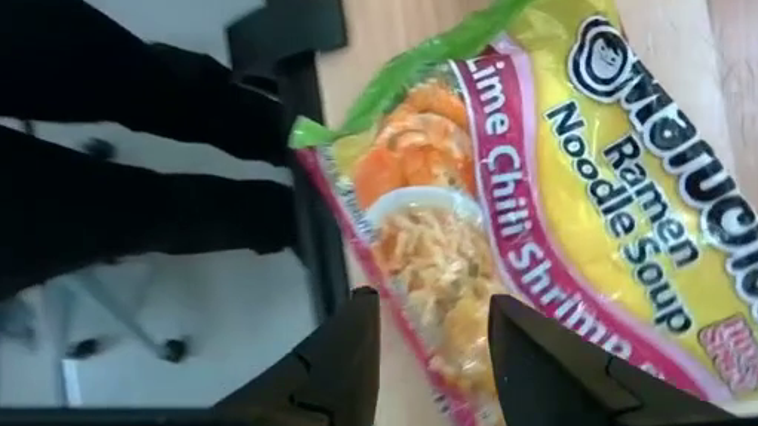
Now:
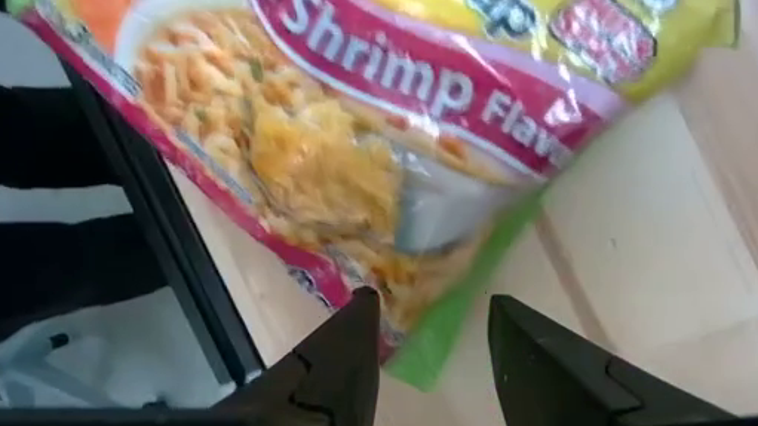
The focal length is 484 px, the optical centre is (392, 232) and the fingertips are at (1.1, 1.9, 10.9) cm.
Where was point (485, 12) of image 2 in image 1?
[657, 309]
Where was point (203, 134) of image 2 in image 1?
[412, 287]
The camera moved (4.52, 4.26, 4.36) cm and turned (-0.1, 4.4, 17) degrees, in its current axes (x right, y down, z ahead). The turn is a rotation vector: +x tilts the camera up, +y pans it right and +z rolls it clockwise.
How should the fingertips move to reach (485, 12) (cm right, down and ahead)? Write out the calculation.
Match in image 1: (657, 309)
Lens distortion: small
Without the rotation = (657, 309) rotated by (0.1, -4.4, -17) degrees = (621, 233)
Shift in y = 233 - 12 = 221 px
Pixels from centre = 233 - 232 = 1 px
Depth = (focal length * move down - pixels from centre * move ahead) / shift = (484 * 4.26 - 1 * 4.36) / 221 = (2061.84 - 4.36) / 221 = 2057.48 / 221 = 9.3 cm
Right of the camera = (x - centre x) * depth / focal length = (485 - 392) * 9.3 / 484 = 1.8 cm
Down from the camera = (y - centre y) * depth / focal length = (12 - 232) * 9.3 / 484 = -4.2 cm
Offset = (right, down, depth) - fingertips = (1.8, -4.2, 9.3) - (1.1, 1.9, 10.9) = (0.7, -6.1, -1.6) cm
Between the fingers? no
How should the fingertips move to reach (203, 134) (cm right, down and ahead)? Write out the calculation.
Match in image 1: (412, 287)
Lens distortion: small
Without the rotation = (412, 287) rotated by (0.1, -4.4, -17) degrees = (390, 283)
Shift in x = 390 - 203 = 187 px
Pixels from centre = 390 - 392 = -2 px
Depth = (focal length * move right - pixels from centre * move ahead) / shift = (484 * 4.52 - (-2) * 4.36) / 187 = (2187.68 - (-8.72)) / 187 = 2196.4 / 187 = 11.7 cm
Right of the camera = (x - centre x) * depth / focal length = (203 - 392) * 11.7 / 484 = -4.6 cm
Down from the camera = (y - centre y) * depth / focal length = (134 - 232) * 11.7 / 484 = -2.4 cm
Offset = (right, down, depth) - fingertips = (-4.6, -2.4, 11.7) - (1.1, 1.9, 10.9) = (-5.7, -4.3, 0.8) cm
Between the fingers? no
